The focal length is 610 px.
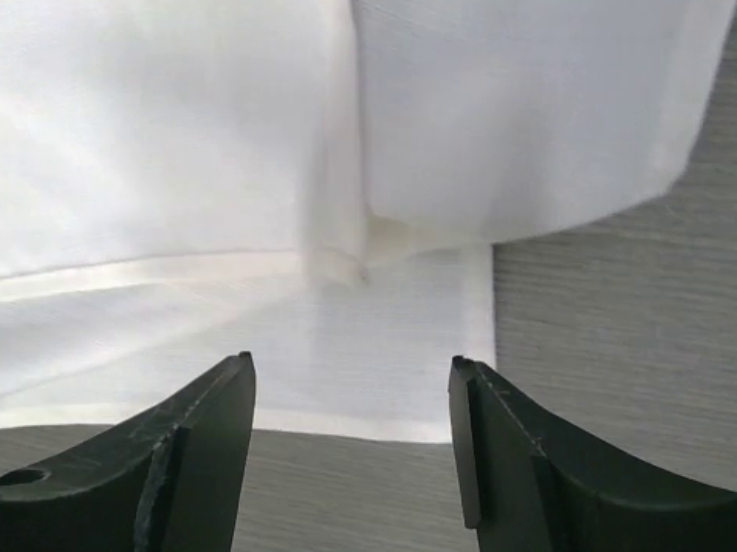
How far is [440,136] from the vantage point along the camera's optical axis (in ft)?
0.613

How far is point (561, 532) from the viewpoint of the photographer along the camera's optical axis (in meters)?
0.072

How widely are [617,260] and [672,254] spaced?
0.053ft

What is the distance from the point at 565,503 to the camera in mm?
71

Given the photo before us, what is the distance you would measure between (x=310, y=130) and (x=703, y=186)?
11.9 centimetres

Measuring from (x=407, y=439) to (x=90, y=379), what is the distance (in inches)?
5.09

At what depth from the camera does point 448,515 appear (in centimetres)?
22.7

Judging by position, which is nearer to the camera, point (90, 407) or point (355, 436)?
point (355, 436)

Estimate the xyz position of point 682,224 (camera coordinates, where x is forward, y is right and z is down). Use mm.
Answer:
(181, 93, -15)

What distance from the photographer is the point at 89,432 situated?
0.248 m

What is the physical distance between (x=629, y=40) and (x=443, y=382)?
11.9cm

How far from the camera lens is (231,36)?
19.0 cm

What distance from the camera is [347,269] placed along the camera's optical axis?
0.205m

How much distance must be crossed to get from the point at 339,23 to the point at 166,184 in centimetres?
7.9

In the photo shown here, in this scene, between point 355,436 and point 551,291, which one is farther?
point 355,436

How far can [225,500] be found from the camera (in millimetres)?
118

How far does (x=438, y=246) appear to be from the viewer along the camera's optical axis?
0.197 meters

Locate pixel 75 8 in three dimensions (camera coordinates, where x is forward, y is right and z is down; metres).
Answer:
(0.197, -0.095, -0.087)

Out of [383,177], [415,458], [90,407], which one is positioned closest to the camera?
[383,177]

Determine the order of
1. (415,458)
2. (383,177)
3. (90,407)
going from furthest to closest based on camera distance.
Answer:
(90,407) → (415,458) → (383,177)

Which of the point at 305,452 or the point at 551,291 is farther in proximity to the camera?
the point at 305,452

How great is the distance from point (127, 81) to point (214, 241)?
0.195 feet

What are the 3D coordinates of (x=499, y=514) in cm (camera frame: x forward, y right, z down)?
(10.5, 2.3, 4.2)
